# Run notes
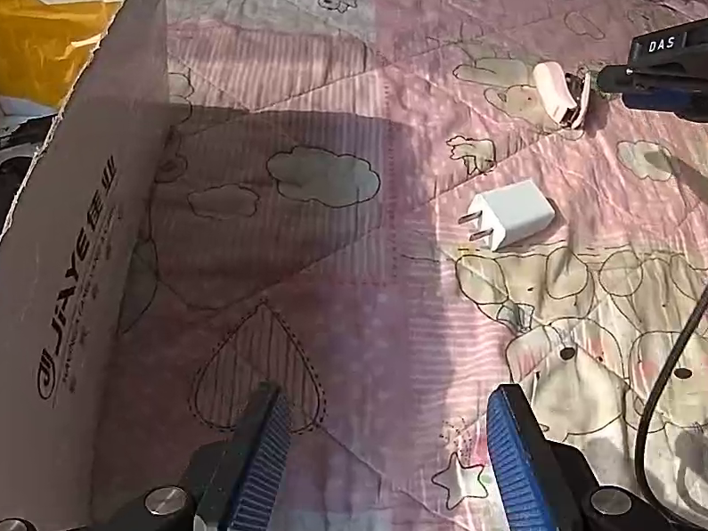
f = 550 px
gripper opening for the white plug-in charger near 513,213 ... 0.035 m
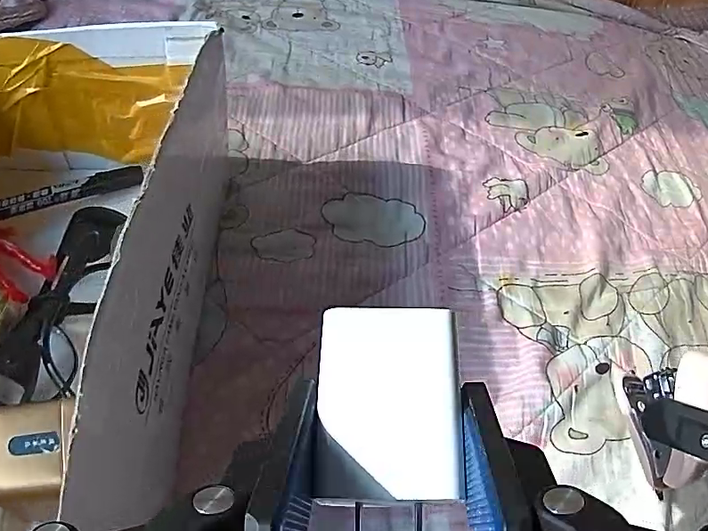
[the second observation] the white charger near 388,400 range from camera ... 0.110 m
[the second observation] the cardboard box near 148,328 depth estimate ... 0.203 m
